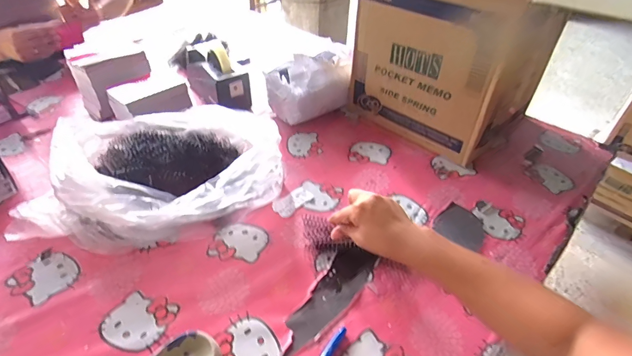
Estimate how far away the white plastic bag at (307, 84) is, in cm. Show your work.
Endpoints: (265, 84), (349, 84)
Physical size ≈ 18.3 cm
Apparent size = 349 - 265 = 84 px
Focal length ≈ 370 px
Depth = focal length · physical size / apparent size = 370 · 18.3 / 84 = 80.6 cm
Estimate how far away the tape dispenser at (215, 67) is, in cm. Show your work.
Endpoints: (186, 41), (248, 111)
Physical size ≈ 21.2 cm
Apparent size = √((248 - 186)² + (111 - 41)²) = 94 px
Depth = focal length · physical size / apparent size = 370 · 21.2 / 94 = 83.4 cm
